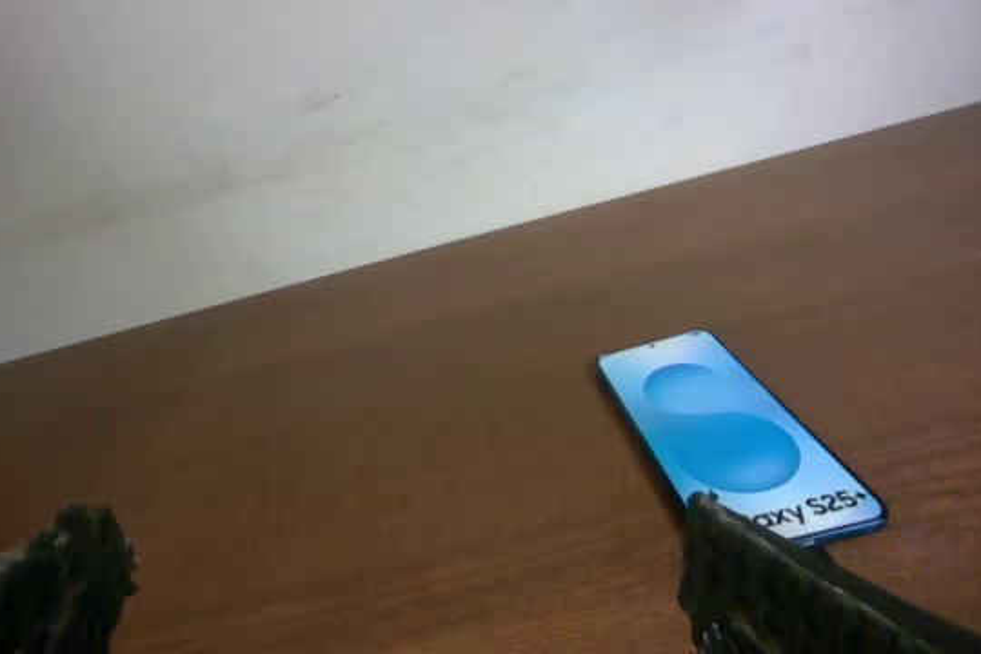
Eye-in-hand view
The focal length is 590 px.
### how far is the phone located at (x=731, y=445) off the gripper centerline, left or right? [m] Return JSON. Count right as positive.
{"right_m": 0.162}

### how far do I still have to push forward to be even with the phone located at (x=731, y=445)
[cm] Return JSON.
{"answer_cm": 16.8}

